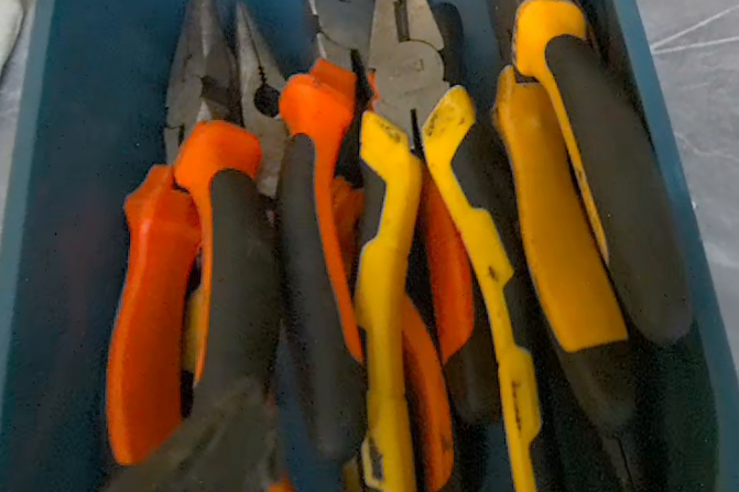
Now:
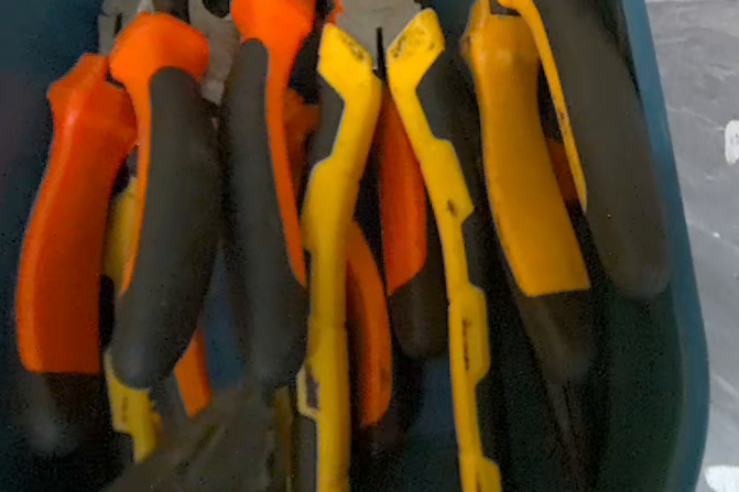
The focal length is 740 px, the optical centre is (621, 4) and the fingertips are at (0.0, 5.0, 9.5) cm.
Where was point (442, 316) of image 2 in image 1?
[493, 379]
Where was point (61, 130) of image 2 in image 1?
[137, 238]
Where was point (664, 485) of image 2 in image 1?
out of view
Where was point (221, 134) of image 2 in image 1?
[276, 225]
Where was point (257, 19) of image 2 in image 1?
[302, 114]
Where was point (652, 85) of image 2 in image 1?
[664, 133]
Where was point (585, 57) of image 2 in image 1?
[597, 114]
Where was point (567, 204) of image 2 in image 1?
[599, 257]
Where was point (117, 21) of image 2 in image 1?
[180, 132]
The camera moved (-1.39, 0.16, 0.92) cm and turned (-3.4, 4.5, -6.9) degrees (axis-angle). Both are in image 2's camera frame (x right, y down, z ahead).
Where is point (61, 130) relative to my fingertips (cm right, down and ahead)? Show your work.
Same point in image 1: (137, 238)
Lens distortion: small
Corrected for the turn = (137, 238) rotated by (3.4, -4.5, 6.9) degrees = (34, 137)
Shift in x = 34 - 61 = -27 px
Pixels from centre = 34 - 621 = -587 px
Depth = (focal length × move right - pixels from centre × move ahead) / shift = (740 × (-1.39) - (-587) × 0.92) / (-27) = (-1028.6 - (-540.04)) / (-27) = -488.56 / (-27) = 18.1 cm
Right of the camera ≈ -13.8 cm
Down from the camera ≈ 2.9 cm
Offset = (right, down, depth) - fingertips = (-13.8, 2.9, 18.1) - (0.0, 5.0, 9.5) = (-13.8, -2.1, 8.6) cm
Would the fingertips close on that exact spot? no
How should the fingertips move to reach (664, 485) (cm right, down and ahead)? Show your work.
Same point in image 1: out of view, so can't triangulate
Estimated depth ≈ 14.1 cm
Right of the camera ≈ 0.8 cm
Down from the camera ≈ 8.6 cm
Offset = (right, down, depth) - fingertips = (0.8, 8.6, 14.1) - (0.0, 5.0, 9.5) = (0.8, 3.6, 4.6) cm
Would the fingertips close on that exact spot? no
